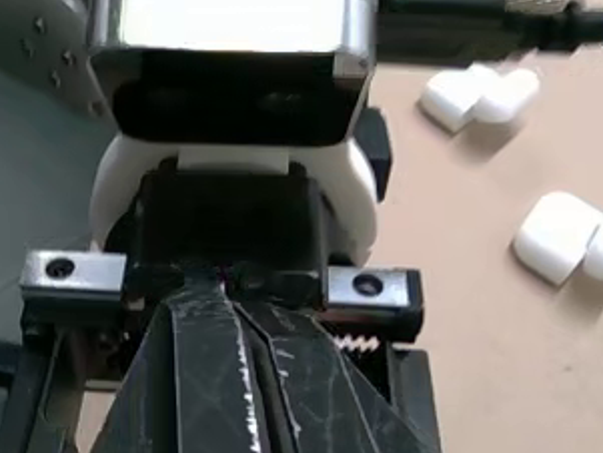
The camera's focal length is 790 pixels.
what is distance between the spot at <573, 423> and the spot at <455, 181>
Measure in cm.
Approximately 13.7 centimetres.
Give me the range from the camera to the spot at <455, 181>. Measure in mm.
Approximately 421 millimetres.
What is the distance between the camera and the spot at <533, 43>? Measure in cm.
Approximately 12.6 centimetres.
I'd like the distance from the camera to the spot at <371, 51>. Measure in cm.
Approximately 10.5 centimetres.
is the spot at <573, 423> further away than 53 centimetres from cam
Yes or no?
No.
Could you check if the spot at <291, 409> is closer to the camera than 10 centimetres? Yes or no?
Yes.
